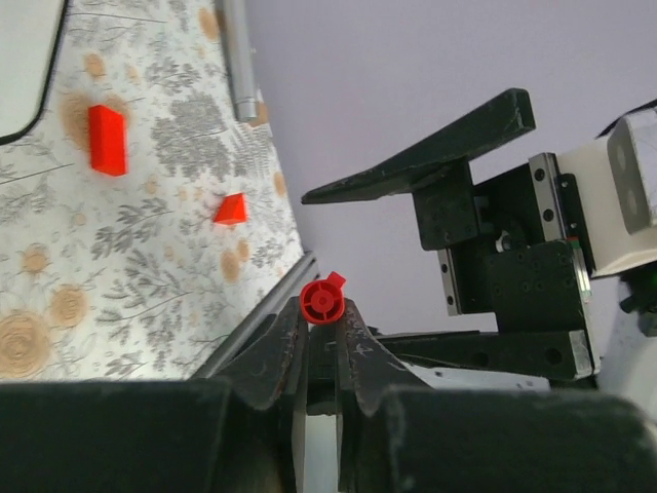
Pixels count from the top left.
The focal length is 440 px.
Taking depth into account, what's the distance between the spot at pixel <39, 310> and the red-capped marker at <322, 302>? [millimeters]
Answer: 237 millimeters
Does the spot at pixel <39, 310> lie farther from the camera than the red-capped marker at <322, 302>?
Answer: yes
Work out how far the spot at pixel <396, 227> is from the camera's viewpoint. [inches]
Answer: 28.9 inches
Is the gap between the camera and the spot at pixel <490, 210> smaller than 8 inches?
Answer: no
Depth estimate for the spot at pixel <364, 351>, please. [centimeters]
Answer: 9.4 centimeters
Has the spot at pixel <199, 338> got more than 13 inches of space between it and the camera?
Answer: yes
